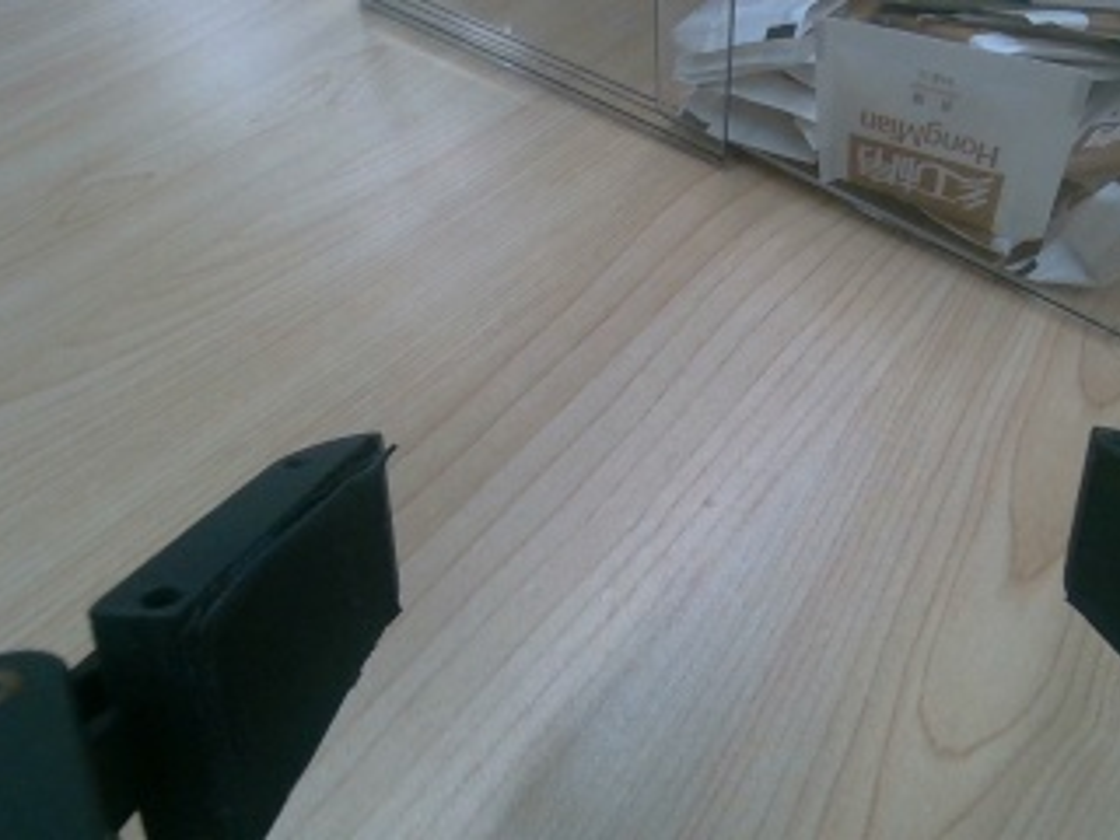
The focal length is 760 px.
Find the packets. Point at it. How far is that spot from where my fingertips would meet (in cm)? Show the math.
Where the fingertips would meet: pixel (716, 470), depth ≈ 11.4 cm
Packets: pixel (943, 120), depth ≈ 19.1 cm
Forward = object depth − fingertip depth = 19.1 − 11.4 = 7.7 cm
Right of the fingertips ≈ 6.4 cm
Down from the fingertips ≈ -8.3 cm
Distance = √(forward² + right² + down²) = √(7.7² + 6.4² + (-8.3)²) = 13.0 cm
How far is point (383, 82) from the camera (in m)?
0.28
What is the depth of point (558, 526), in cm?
17.3
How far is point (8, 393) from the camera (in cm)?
19.7
